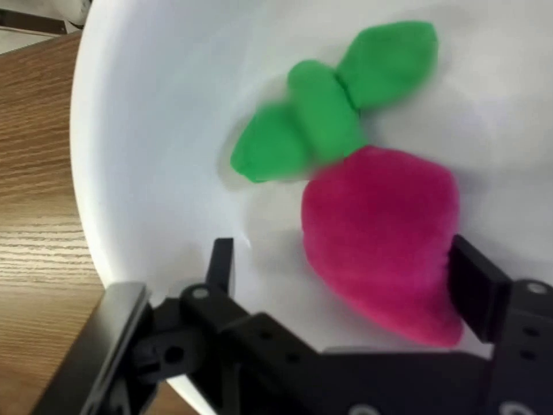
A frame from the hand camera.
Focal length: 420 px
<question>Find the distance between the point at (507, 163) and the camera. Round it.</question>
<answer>The depth is 17 centimeters.</answer>
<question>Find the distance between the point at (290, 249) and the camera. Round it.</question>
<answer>The depth is 20 centimeters.</answer>
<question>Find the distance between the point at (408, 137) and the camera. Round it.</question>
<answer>The depth is 18 centimeters.</answer>
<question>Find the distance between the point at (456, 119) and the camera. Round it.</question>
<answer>The depth is 17 centimeters.</answer>
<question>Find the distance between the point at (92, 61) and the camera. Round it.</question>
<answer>The depth is 16 centimeters.</answer>
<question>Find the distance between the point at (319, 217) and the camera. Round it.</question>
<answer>The depth is 17 centimeters.</answer>
